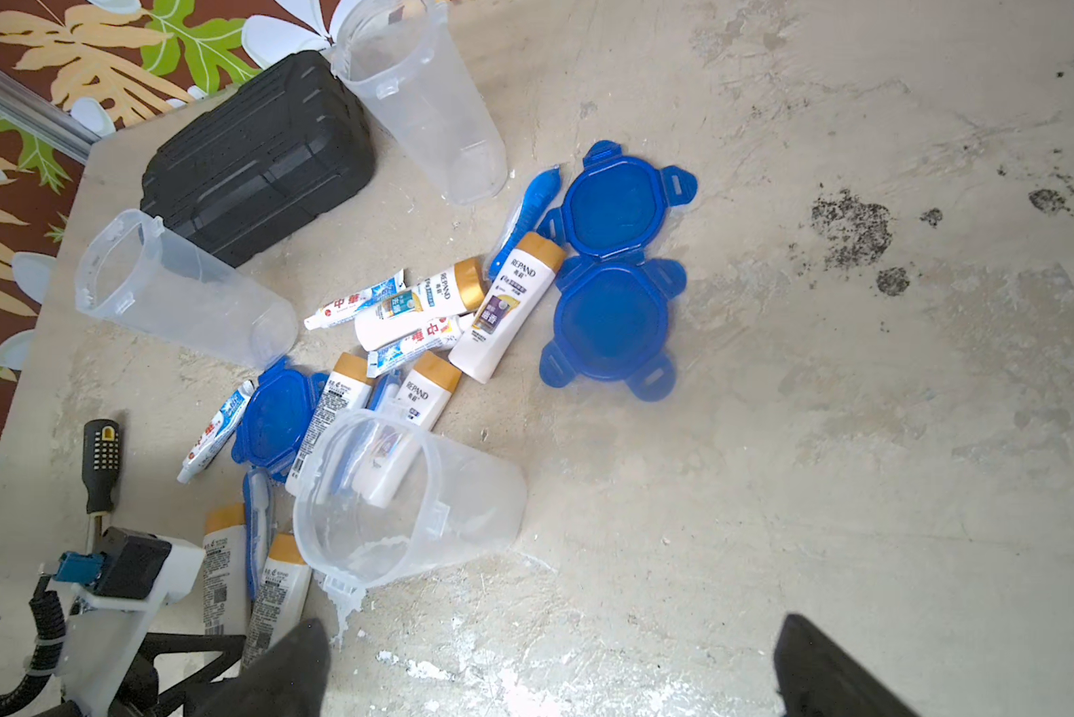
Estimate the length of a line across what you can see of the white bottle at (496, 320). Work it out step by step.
True size: about 11.8 cm
Opposite edges: (464, 371), (549, 240)
Apparent size = sqrt((549 - 464)^2 + (371 - 240)^2) = 156 px
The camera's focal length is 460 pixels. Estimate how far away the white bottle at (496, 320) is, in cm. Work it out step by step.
Distance from the camera = focal length * true size / apparent size = 460 * 11.8 / 156 = 34.8 cm
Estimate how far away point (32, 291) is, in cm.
66.0
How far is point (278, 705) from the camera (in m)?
0.079
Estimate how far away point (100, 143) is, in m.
0.684
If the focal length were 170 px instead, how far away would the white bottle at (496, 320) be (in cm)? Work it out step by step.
Distance from the camera = focal length * true size / apparent size = 170 * 11.8 / 156 = 12.9 cm
